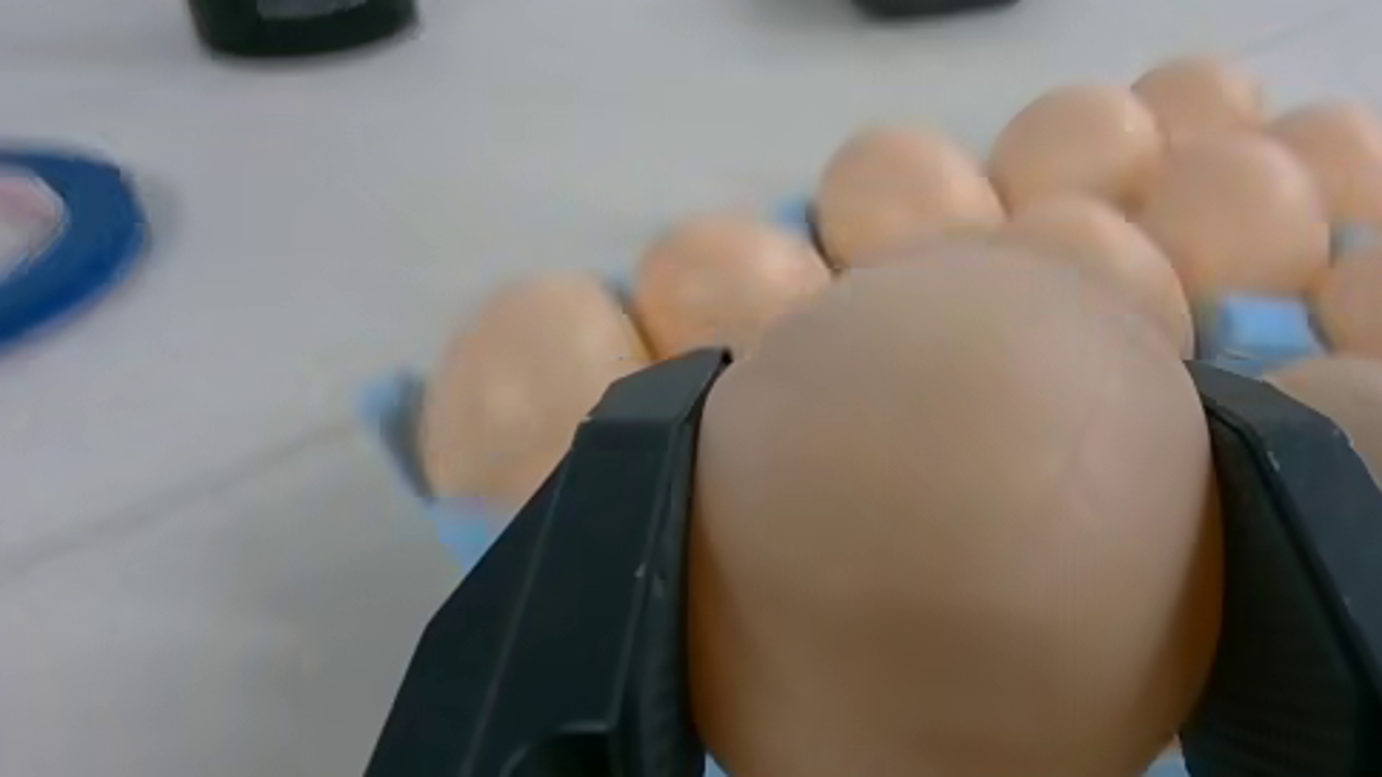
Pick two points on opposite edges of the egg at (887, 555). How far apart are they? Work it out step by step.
Actual size ≈ 3.6 cm
Edges: (689, 555), (1220, 555)
Apparent size = 1220 - 689 = 531 px
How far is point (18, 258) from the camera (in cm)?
30.1
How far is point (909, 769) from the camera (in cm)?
7.1
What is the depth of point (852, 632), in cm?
7.0
